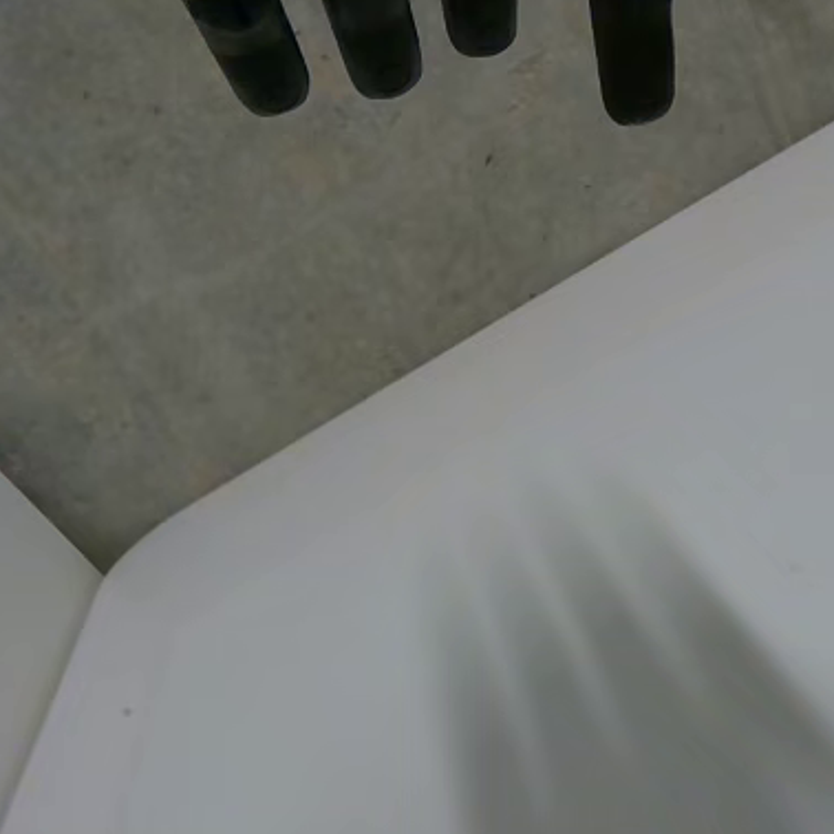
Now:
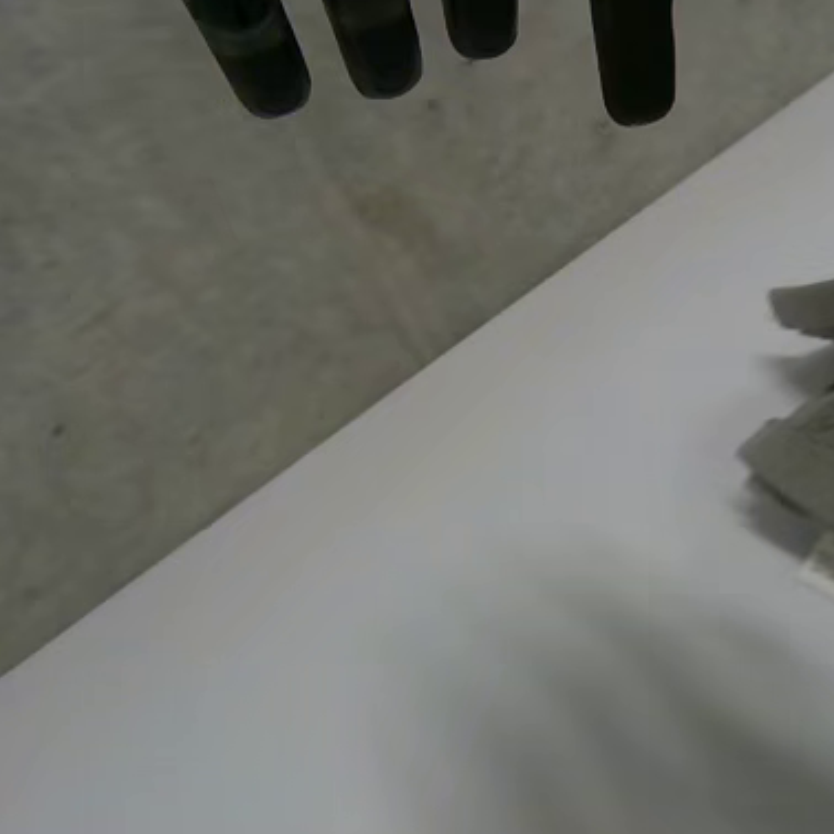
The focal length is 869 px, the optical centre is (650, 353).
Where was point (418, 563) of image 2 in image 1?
out of view
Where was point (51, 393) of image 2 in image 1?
[487, 126]
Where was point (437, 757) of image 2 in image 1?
out of view
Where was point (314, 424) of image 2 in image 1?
[683, 189]
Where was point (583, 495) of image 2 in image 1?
out of view
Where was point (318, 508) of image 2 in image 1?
[706, 252]
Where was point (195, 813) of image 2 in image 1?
[673, 439]
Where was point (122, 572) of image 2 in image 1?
[521, 292]
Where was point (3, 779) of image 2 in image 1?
[470, 418]
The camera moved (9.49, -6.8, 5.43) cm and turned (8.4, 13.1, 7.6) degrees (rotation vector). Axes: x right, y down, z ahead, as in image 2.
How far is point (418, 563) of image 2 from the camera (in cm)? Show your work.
Match in image 1: out of view, so can't triangulate
Depth ~ 38.5 cm
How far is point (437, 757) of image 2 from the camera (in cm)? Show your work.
Match in image 1: out of view, so can't triangulate
Depth ~ 27.3 cm
